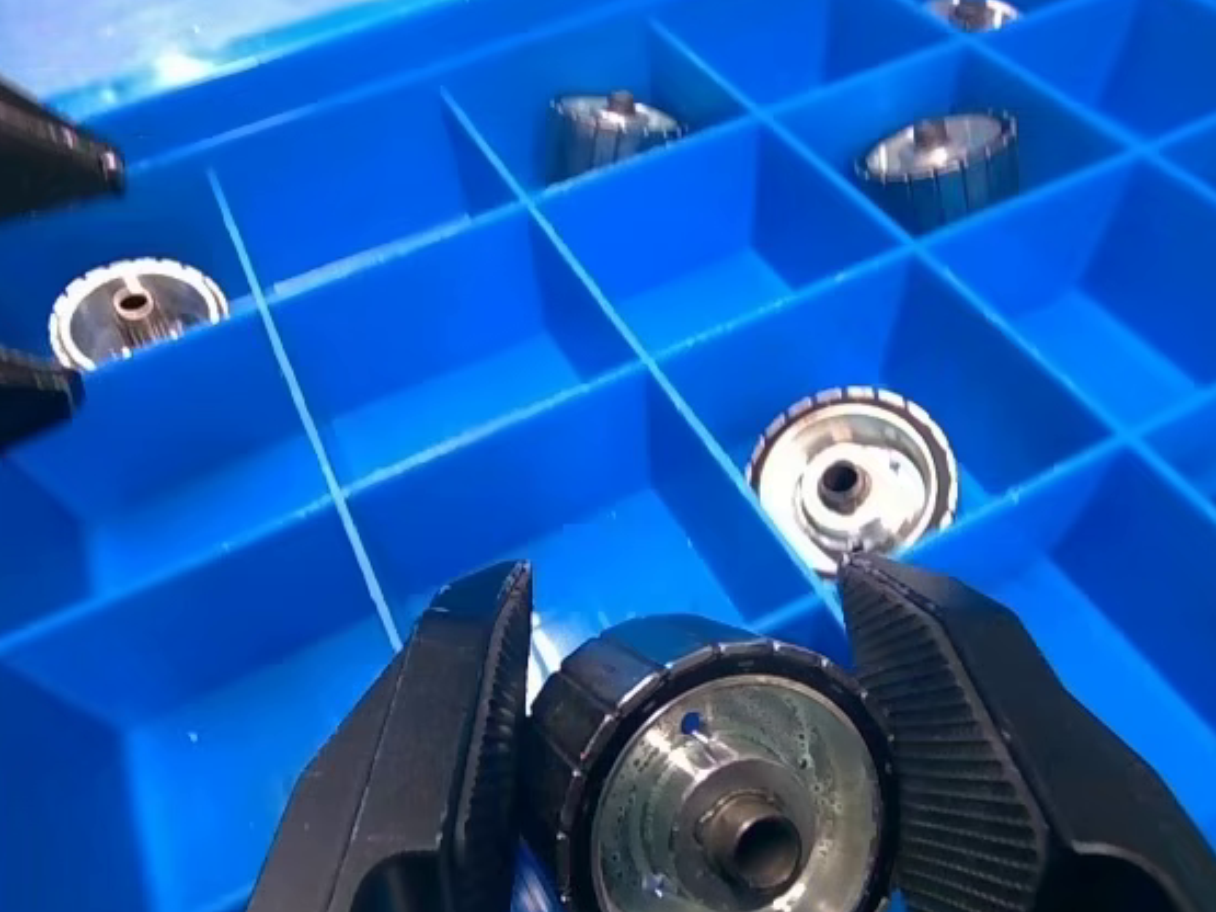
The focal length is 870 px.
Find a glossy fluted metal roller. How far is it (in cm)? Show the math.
Pixel: (713, 790)
Endpoints: (524, 815), (895, 815)
Size in pixels = 895 − 524 = 371 px
Physical size ≈ 3.4 cm
Depth = focal length × physical size ÷ size in pixels = 870 × 3.4 ÷ 371 = 8.0 cm
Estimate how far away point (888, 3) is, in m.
0.21
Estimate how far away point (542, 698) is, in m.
0.09
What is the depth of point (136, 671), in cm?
14.4
